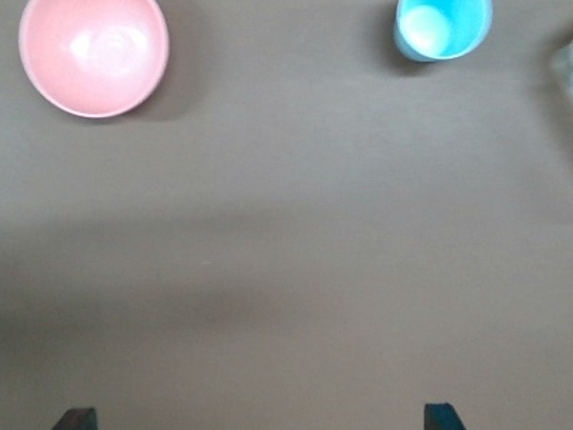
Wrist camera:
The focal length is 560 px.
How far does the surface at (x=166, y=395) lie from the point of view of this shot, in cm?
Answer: roughly 59.8 cm
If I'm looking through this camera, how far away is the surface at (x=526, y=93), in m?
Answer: roughly 0.543 m
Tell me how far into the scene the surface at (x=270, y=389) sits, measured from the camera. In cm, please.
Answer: roughly 59.3 cm
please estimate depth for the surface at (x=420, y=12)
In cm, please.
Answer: roughly 53.4 cm
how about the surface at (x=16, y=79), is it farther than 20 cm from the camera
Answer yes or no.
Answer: yes
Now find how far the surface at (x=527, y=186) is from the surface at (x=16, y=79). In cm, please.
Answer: roughly 52.9 cm
